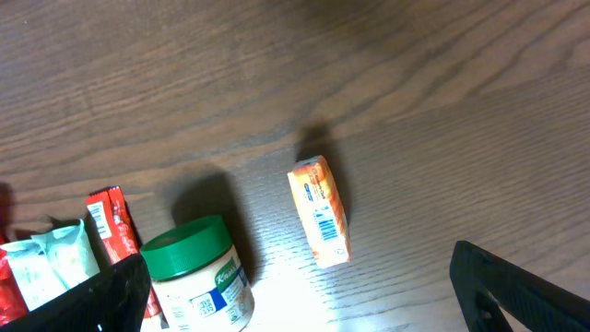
> Is the slim red stick packet at x=105, y=202's pixel x-coordinate greater than half the image width?
no
> If someone wants the gripper to touch the jar, which way, left or right, should they move it in the camera's view?
left
> When the jar is dragged toward the photo's centre, which side of it leads, left or right?
right
> Scanning this image left to right, as in English, would you reach the slim red stick packet at x=105, y=202 after or before the centre?
before
